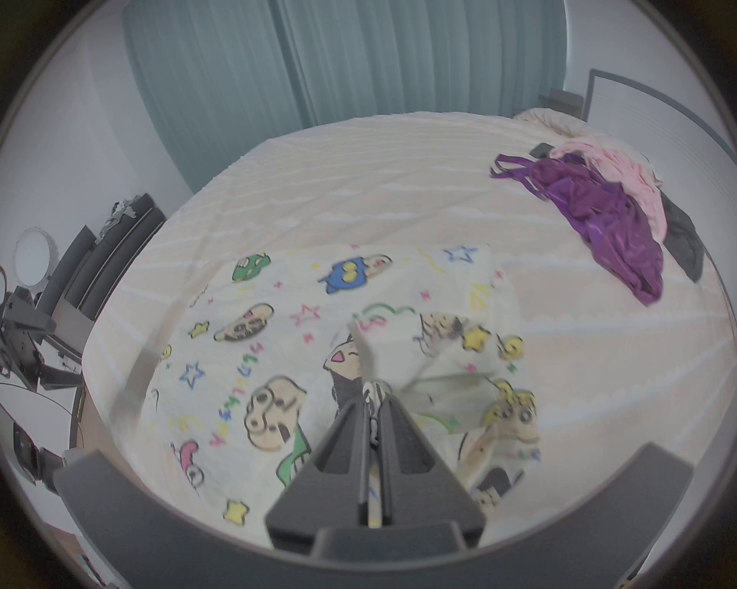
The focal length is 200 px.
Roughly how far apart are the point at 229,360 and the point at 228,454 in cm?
6.4

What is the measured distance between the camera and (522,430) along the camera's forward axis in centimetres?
9.3

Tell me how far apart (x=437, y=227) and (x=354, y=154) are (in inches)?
14.20

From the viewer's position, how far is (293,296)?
16.4cm

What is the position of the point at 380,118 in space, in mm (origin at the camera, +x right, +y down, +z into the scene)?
(64, -848, 757)

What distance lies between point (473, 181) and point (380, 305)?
0.288 meters

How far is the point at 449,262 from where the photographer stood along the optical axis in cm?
14.4

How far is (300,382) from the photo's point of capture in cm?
11.0

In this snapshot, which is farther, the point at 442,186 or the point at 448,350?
the point at 442,186

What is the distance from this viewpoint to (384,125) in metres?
0.628

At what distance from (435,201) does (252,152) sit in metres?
1.122

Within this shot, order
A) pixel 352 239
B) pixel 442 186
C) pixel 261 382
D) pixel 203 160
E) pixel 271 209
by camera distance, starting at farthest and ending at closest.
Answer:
pixel 203 160, pixel 271 209, pixel 442 186, pixel 352 239, pixel 261 382

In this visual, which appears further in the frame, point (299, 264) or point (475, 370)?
point (299, 264)

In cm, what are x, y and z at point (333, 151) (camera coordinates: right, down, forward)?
(-9.5, -40.4, 47.9)

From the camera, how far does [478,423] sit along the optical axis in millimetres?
100

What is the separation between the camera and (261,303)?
164 millimetres

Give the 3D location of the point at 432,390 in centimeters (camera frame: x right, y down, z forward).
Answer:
(3.9, 5.7, 11.0)

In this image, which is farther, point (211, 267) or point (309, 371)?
point (211, 267)

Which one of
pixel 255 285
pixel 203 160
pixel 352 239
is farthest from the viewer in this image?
pixel 203 160

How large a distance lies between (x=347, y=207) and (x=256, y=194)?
0.274 meters

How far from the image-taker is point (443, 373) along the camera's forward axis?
0.370 ft

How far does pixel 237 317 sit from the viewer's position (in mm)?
155

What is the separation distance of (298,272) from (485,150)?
0.508 meters
